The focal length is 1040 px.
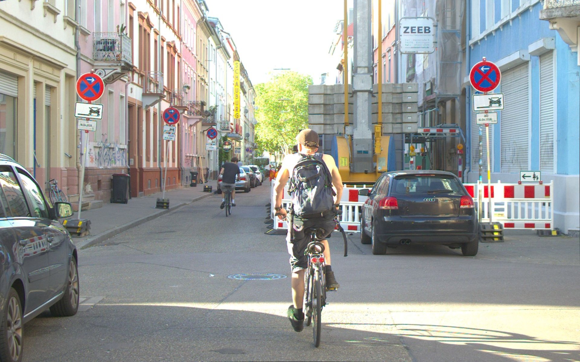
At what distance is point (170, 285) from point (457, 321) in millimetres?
4152

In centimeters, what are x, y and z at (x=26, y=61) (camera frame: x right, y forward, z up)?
(-602, 2385, 266)

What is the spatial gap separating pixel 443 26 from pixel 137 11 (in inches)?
533

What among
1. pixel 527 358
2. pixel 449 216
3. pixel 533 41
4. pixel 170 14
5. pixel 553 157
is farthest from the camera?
pixel 170 14

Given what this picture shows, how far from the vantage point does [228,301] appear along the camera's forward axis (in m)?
11.3

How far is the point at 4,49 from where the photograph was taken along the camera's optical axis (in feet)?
72.7

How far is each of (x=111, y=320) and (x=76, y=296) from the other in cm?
41

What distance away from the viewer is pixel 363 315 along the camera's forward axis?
34.1 feet

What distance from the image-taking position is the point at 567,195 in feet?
69.9

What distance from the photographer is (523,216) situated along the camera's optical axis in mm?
25537

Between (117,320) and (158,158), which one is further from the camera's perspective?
(158,158)

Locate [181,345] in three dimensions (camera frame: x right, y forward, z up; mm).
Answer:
(-877, 8512, -1376)

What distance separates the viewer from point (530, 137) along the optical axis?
24918 mm

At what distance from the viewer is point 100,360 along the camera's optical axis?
801 centimetres

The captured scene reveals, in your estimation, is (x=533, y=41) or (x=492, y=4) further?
(x=492, y=4)

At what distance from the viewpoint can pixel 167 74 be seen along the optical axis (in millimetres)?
46228

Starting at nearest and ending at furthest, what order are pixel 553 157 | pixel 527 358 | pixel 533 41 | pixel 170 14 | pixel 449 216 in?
pixel 527 358 → pixel 449 216 → pixel 553 157 → pixel 533 41 → pixel 170 14

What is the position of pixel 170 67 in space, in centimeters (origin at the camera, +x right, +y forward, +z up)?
(-593, 5238, 555)

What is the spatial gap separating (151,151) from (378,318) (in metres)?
35.4

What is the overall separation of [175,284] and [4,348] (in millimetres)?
5687

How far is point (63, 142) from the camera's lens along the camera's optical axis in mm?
28245

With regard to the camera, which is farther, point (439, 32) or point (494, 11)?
point (439, 32)

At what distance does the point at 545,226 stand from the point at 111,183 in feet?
58.9
